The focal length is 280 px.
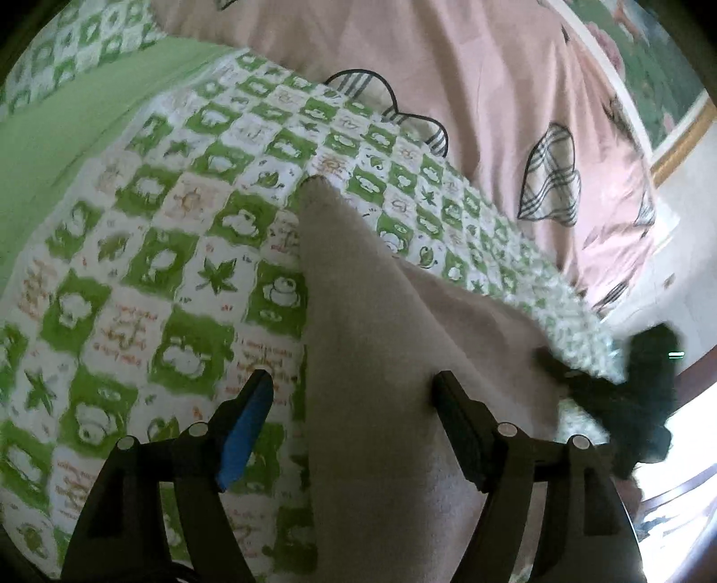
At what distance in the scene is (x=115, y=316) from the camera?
108mm

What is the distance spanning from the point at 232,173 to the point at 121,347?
145 mm

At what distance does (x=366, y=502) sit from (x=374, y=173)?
0.908 ft

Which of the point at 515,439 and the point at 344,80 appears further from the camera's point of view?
the point at 344,80

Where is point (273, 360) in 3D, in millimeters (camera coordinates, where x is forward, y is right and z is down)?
(151, -46, 34)

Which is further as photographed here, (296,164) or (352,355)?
(296,164)

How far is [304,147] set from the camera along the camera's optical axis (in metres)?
0.226

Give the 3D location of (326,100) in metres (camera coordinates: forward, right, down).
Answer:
(0.273, -0.032, -0.245)

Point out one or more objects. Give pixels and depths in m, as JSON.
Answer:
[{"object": "beige fleece garment", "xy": [358, 337], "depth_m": 0.135}, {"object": "pink quilt", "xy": [471, 90], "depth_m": 0.258}]

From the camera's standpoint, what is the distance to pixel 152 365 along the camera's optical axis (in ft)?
0.369

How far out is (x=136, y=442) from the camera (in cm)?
6.1

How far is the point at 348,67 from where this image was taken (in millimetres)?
259

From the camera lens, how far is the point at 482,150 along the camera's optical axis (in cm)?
33.7

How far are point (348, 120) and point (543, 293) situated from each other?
15.85 inches

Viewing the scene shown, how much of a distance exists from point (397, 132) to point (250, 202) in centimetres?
23.4

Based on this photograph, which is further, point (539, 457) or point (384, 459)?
point (384, 459)

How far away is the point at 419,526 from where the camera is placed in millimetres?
87

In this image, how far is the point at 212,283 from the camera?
149 mm
